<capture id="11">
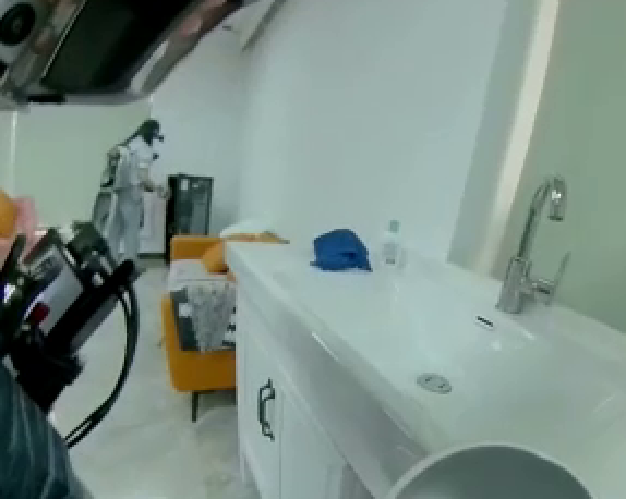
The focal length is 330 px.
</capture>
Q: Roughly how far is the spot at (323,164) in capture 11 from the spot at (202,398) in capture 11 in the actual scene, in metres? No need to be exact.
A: Approx. 1.2 meters.
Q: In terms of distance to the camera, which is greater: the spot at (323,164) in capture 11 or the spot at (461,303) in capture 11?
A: The spot at (323,164) in capture 11.
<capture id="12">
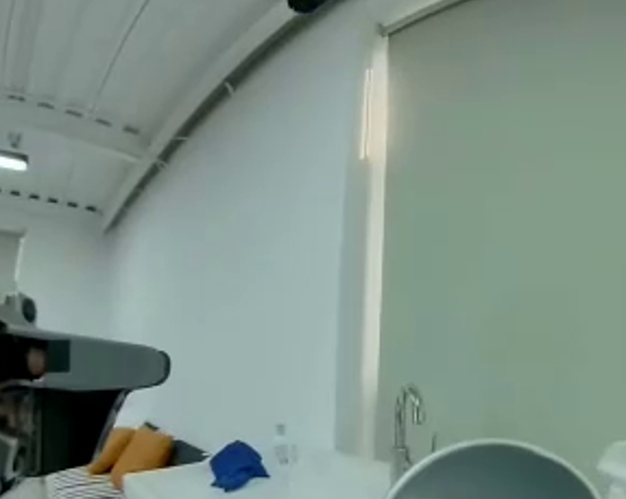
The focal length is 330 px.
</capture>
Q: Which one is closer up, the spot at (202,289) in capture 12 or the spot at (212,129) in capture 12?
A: The spot at (202,289) in capture 12.
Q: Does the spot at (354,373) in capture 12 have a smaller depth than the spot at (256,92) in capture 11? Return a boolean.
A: True
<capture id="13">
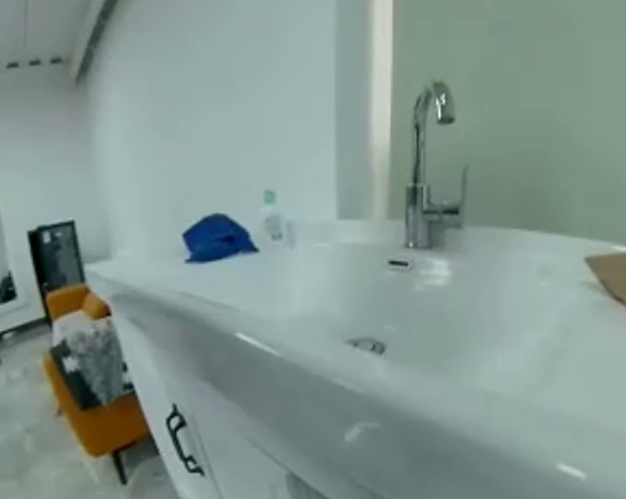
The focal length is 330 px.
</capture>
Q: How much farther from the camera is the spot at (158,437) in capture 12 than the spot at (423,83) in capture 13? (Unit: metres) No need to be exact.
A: 0.7 meters.
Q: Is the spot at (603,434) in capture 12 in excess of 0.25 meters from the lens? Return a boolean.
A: True
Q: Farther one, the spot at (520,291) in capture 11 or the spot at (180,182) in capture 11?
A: The spot at (180,182) in capture 11.
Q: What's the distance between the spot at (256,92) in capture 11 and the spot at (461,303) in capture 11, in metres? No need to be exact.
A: Approx. 3.2 meters.
